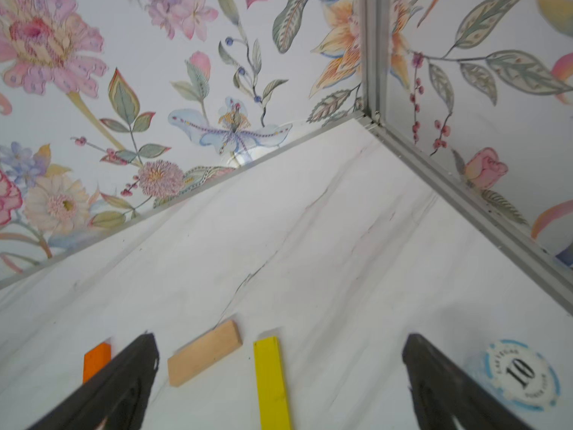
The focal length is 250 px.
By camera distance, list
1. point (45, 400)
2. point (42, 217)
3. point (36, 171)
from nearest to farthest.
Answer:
point (45, 400), point (36, 171), point (42, 217)

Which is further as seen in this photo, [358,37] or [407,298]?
[358,37]

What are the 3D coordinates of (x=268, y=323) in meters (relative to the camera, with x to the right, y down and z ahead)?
(-0.023, 0.125, 0.317)

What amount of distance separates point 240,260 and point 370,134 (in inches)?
12.46

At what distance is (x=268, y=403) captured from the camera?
26.4cm

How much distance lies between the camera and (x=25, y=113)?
375 mm

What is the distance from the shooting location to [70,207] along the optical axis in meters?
0.48

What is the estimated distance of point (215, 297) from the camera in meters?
0.36

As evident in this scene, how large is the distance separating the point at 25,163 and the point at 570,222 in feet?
2.53

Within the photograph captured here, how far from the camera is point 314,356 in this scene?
0.28m

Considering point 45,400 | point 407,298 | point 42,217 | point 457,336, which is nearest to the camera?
point 457,336

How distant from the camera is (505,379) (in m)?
0.18

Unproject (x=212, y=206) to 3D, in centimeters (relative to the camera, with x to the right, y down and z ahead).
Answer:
(-14.0, -1.5, 46.9)

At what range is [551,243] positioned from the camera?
31.3 centimetres

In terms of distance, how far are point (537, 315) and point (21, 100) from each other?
703mm

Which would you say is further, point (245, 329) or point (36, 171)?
point (36, 171)

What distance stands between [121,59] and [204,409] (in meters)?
0.47

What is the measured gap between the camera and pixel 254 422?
262 millimetres

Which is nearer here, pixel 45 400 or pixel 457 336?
pixel 457 336

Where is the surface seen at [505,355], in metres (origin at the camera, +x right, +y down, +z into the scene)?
(0.157, 0.094, 0.191)

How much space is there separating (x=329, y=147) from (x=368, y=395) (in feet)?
1.18

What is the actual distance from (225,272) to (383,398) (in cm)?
24.1

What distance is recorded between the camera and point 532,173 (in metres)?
0.30
